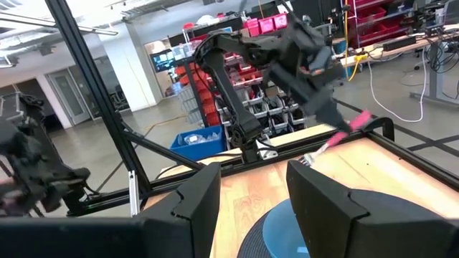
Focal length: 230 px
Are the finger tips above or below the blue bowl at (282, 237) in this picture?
Above.
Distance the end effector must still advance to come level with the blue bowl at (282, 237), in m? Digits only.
0.230
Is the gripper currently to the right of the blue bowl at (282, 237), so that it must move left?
No.
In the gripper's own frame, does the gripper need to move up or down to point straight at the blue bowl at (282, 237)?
down
